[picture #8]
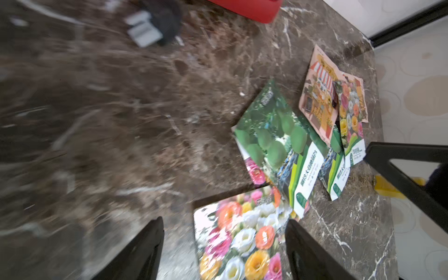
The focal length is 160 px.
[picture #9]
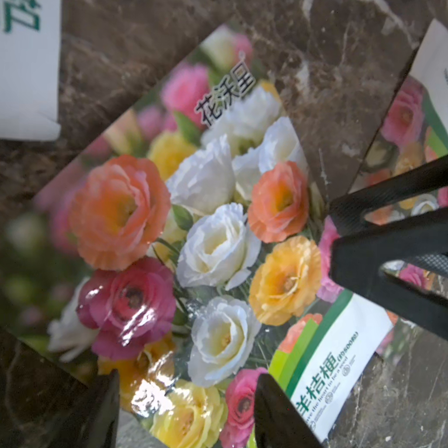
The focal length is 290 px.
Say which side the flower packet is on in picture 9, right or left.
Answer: Left
